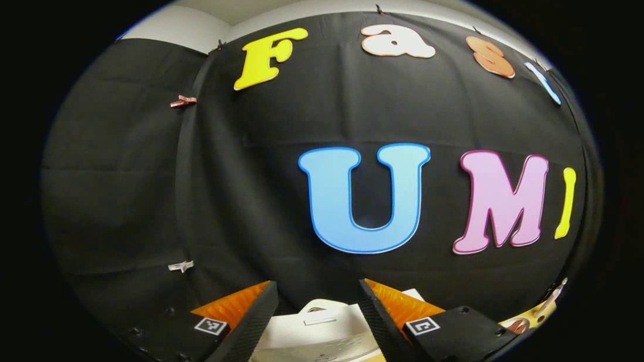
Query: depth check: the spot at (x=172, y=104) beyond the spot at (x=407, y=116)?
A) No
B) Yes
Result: B) Yes
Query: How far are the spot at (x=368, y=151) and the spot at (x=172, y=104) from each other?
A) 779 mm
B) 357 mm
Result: A) 779 mm
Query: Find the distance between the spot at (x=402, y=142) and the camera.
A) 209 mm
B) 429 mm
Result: B) 429 mm
